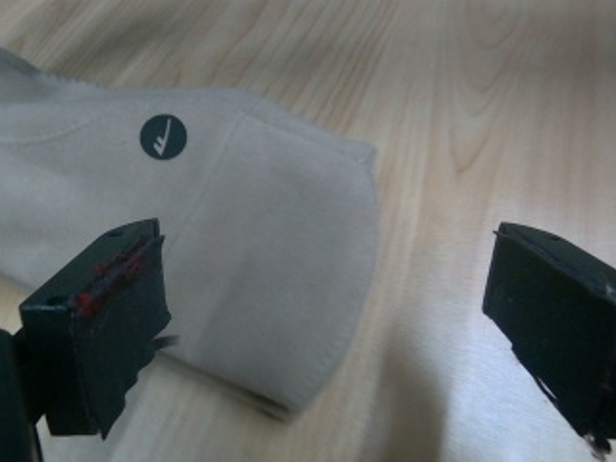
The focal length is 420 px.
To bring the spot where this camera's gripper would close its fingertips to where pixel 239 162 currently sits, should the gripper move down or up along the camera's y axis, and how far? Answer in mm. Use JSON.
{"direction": "up", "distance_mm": 29}

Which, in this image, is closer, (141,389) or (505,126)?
(141,389)

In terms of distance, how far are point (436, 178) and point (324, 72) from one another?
2.87 inches

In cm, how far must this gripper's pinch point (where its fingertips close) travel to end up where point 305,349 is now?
3.0

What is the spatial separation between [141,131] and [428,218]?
0.331 feet

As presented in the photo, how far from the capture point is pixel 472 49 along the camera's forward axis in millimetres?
195

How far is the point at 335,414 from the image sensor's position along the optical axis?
0.385ft

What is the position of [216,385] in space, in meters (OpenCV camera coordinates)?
(-0.027, 0.046, 0.122)

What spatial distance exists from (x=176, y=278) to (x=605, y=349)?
0.104 m

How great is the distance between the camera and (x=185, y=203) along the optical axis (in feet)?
0.422

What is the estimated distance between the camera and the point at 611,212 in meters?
0.149

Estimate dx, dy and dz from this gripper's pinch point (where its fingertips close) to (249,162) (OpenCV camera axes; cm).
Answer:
(-2.3, -2.9, 1.9)

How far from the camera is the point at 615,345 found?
0.068m

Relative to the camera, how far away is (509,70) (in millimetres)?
187

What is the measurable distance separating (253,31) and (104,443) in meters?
0.186

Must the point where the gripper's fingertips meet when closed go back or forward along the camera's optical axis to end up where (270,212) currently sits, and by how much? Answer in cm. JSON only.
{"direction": "forward", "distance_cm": 1.8}

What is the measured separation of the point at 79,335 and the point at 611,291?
0.276 feet

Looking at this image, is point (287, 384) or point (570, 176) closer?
point (287, 384)

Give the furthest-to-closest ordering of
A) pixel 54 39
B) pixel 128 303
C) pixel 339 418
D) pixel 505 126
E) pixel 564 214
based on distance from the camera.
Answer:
1. pixel 54 39
2. pixel 505 126
3. pixel 564 214
4. pixel 339 418
5. pixel 128 303

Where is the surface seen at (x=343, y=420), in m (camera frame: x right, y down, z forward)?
(0.010, 0.053, 0.117)

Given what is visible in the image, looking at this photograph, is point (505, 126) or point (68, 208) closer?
point (68, 208)

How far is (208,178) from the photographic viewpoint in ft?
0.427

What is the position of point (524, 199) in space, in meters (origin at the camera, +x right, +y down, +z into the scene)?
(0.077, -0.011, 0.153)

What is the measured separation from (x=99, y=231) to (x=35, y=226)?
2.8cm

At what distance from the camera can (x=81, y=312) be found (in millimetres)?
61

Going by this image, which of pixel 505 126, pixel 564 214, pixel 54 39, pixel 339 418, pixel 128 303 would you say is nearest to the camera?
pixel 128 303

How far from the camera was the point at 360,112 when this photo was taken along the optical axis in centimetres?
17.6
